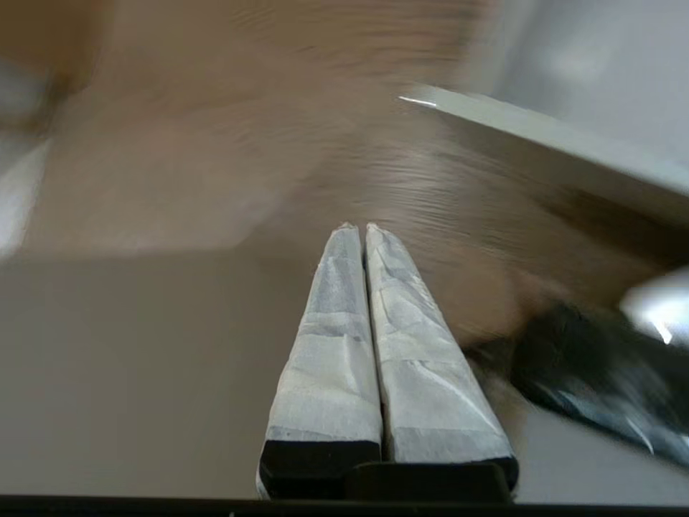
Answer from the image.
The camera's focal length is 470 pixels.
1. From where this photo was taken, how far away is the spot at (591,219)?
36.3 in
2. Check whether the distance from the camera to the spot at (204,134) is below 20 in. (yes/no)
No
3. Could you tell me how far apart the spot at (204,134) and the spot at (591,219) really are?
37.7 in
